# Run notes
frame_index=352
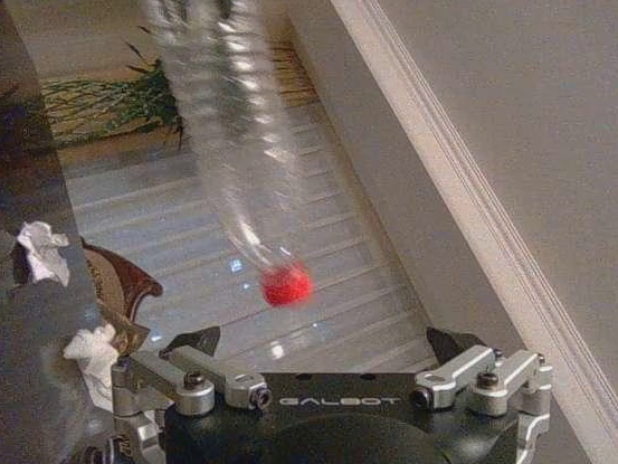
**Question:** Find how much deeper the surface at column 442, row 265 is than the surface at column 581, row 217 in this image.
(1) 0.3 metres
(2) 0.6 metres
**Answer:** 2

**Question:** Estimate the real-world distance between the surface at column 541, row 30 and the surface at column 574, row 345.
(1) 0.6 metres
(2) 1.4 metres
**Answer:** 2

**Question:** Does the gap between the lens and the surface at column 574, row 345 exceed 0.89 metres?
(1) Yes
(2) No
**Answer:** 1

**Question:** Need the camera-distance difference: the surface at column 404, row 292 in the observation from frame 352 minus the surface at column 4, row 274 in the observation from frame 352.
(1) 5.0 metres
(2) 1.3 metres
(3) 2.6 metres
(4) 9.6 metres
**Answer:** 3

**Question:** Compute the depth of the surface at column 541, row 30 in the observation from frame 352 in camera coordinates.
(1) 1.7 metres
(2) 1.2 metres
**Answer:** 1

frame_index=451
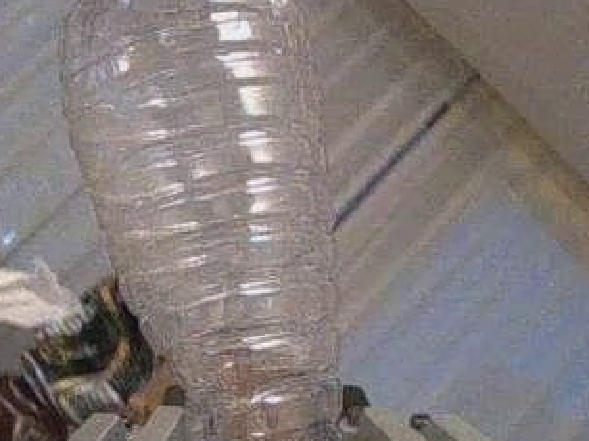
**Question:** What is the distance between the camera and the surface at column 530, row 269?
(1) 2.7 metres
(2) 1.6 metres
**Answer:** 1

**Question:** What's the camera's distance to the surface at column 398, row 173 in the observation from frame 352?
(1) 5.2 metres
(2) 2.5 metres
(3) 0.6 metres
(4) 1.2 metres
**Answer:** 2

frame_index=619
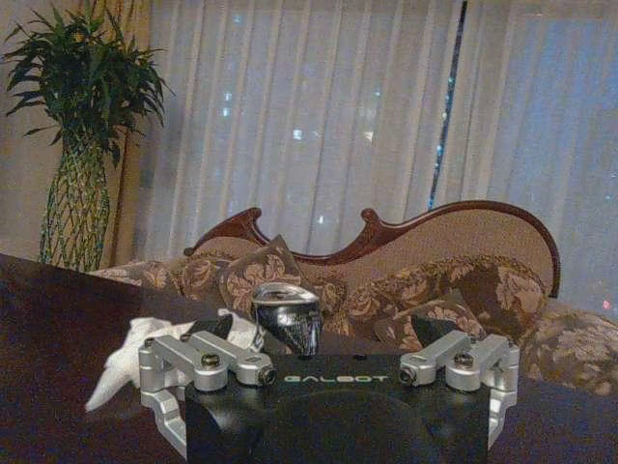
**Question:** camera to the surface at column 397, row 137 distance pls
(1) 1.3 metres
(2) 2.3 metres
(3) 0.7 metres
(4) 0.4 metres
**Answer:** 2

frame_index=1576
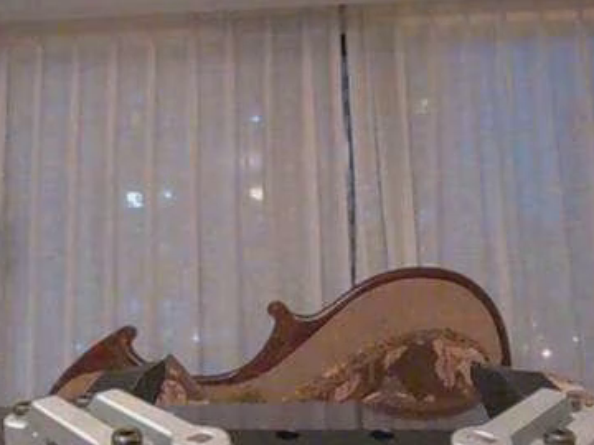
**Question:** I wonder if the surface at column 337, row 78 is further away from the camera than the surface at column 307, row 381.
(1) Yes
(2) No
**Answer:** 1

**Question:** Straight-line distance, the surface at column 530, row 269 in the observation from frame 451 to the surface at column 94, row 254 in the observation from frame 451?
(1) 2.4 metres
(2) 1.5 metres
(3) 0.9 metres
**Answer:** 2

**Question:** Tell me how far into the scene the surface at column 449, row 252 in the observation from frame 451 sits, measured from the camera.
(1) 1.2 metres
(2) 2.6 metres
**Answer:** 2

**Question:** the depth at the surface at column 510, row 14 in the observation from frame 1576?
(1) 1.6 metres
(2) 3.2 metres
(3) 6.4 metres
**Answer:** 2

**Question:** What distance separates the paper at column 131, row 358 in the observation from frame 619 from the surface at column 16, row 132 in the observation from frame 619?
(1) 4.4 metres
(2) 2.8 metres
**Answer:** 2

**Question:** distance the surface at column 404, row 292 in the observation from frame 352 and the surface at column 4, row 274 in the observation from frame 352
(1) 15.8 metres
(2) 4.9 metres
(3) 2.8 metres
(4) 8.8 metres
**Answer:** 3

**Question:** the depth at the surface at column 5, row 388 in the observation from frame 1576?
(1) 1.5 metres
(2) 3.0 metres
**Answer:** 2

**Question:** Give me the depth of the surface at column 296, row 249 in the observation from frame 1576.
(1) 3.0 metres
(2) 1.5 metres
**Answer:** 1

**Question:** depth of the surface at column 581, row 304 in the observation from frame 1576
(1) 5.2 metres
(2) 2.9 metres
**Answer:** 2

